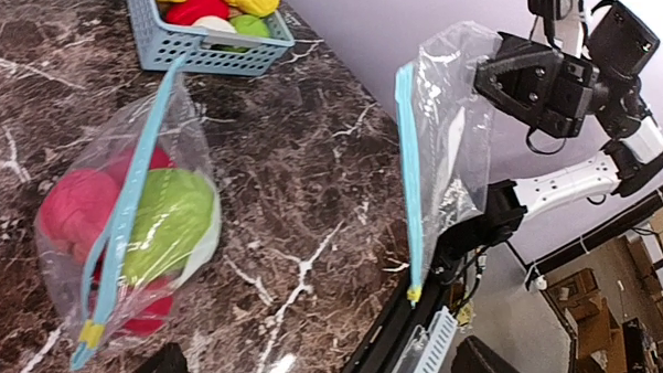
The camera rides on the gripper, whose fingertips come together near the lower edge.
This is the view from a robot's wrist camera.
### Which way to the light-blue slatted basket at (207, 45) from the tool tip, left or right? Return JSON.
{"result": "left"}

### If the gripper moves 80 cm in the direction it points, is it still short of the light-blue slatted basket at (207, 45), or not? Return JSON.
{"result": false}

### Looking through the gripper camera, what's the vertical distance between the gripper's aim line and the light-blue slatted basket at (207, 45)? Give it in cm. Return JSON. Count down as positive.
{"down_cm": -3.9}

